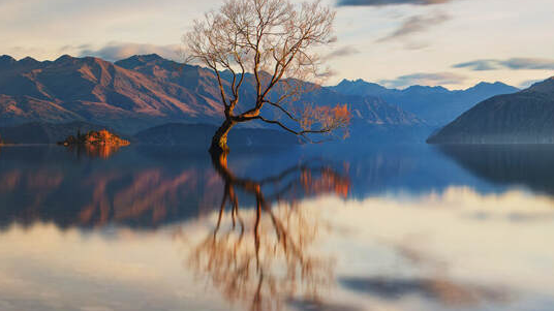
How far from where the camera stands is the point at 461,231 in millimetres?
13900

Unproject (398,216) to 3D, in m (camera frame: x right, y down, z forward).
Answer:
(3.49, 1.75, 16.50)

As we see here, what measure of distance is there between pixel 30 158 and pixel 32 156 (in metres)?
6.33

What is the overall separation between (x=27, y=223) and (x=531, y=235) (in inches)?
466

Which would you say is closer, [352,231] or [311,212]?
[352,231]

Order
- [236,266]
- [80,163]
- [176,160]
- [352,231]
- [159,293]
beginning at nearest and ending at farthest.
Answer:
[159,293] → [236,266] → [352,231] → [80,163] → [176,160]

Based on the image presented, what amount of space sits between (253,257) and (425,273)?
2847mm

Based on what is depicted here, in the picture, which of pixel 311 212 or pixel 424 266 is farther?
pixel 311 212

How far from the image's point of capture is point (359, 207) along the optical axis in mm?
18400

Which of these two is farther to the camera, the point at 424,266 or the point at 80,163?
the point at 80,163

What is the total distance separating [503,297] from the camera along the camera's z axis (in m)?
7.91

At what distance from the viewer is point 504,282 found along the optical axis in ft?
28.7

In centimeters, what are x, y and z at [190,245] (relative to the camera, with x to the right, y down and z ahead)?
(-168, 175, 1105)

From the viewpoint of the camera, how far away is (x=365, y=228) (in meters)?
13.9

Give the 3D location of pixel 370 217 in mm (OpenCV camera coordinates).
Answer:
(2612, 1731, 16040)

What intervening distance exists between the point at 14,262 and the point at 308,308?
17.5 ft

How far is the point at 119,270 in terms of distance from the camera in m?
8.98

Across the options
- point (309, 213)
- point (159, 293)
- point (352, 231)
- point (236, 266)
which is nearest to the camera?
point (159, 293)

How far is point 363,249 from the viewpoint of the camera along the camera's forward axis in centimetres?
1125

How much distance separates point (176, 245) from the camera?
36.3 ft

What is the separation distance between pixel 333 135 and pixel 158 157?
21178 millimetres

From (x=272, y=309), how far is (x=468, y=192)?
61.5 feet

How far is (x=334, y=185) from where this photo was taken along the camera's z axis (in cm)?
2671
